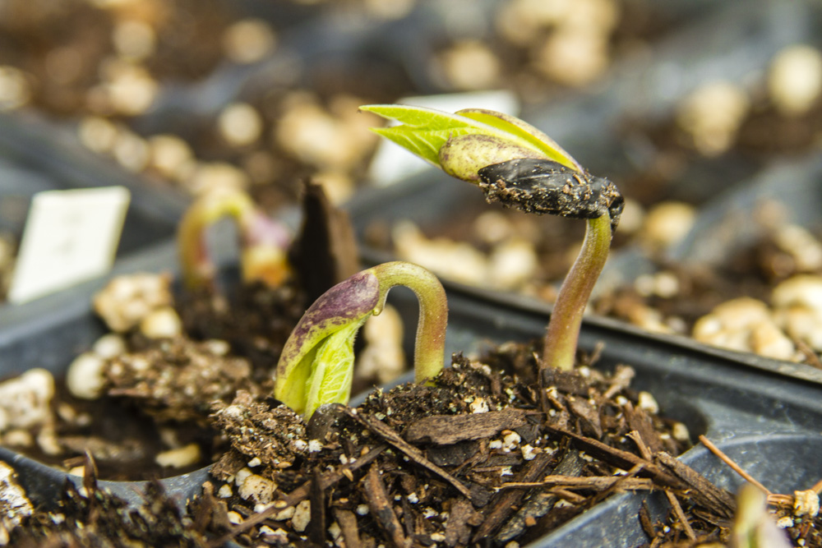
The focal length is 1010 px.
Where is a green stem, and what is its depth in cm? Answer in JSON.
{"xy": [576, 297], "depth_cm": 10.7}
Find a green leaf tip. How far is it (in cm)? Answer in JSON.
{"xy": [467, 139], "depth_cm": 9.7}
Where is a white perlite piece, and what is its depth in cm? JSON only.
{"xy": [382, 347], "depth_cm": 13.4}
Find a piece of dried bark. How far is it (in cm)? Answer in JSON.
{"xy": [407, 448], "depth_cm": 10.1}
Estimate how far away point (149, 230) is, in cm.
17.7
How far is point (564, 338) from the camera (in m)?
0.109
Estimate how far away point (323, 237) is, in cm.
12.6
